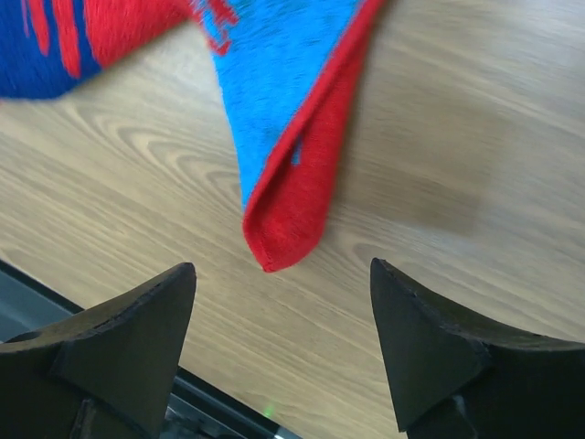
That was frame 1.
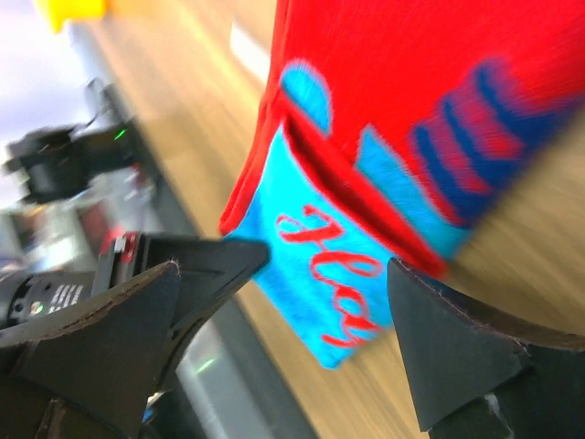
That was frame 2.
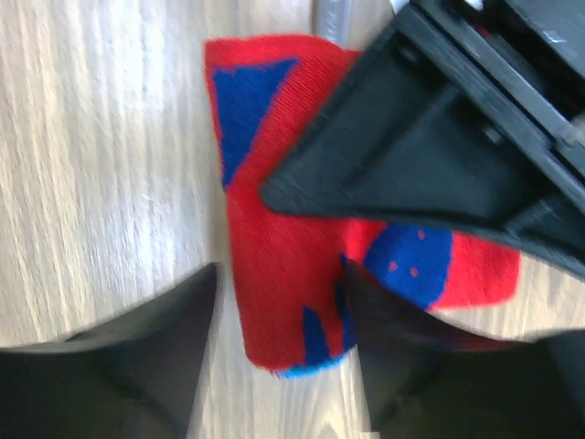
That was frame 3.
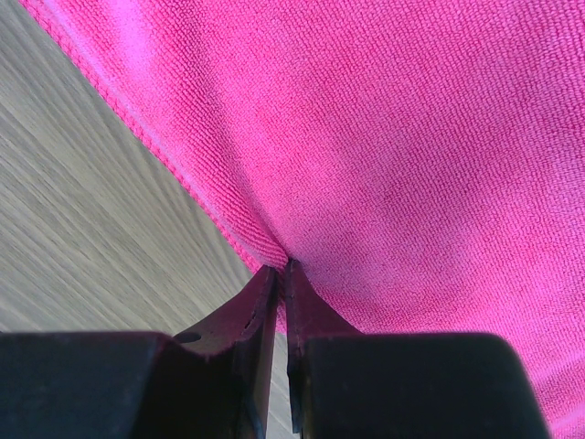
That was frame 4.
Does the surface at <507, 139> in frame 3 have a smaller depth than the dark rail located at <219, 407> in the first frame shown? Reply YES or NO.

YES

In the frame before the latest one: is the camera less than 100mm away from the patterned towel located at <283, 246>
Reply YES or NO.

NO

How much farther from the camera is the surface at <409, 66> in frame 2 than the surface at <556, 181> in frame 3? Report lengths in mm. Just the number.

36

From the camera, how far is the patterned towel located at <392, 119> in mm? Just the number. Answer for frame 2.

139

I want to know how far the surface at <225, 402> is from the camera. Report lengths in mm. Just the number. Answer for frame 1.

315

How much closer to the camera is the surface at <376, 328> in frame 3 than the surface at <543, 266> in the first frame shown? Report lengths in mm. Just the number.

69

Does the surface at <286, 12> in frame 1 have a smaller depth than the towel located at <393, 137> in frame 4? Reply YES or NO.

NO

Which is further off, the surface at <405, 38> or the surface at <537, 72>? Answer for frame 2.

surface at <405, 38>

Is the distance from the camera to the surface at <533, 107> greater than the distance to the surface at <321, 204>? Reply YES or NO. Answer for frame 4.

NO

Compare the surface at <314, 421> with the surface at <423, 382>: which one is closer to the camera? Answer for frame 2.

surface at <423, 382>

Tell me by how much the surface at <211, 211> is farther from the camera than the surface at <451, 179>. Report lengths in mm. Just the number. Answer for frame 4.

21

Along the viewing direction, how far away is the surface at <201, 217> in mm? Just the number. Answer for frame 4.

146

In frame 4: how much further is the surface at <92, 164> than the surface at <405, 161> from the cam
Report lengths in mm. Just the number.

29

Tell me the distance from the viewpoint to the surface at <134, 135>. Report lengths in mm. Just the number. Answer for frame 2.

502

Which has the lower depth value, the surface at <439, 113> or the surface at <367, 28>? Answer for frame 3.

surface at <439, 113>

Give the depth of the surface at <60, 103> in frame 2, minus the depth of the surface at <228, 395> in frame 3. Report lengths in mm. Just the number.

531

